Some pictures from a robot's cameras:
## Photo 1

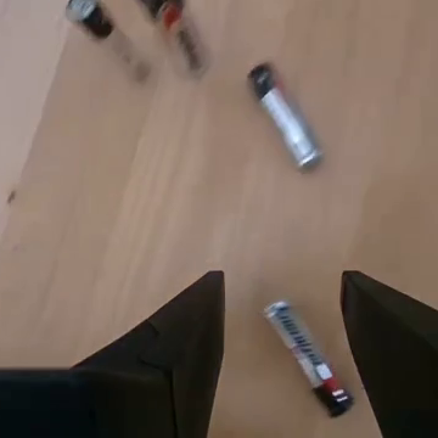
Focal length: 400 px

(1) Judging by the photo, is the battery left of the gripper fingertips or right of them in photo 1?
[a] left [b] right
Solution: b
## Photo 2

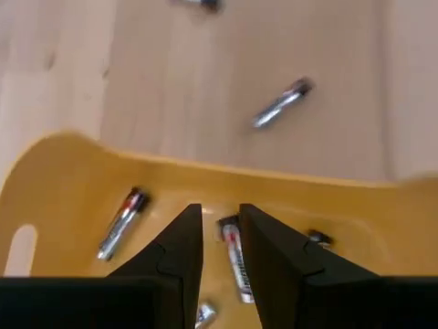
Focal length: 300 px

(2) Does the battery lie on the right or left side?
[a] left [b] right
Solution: a
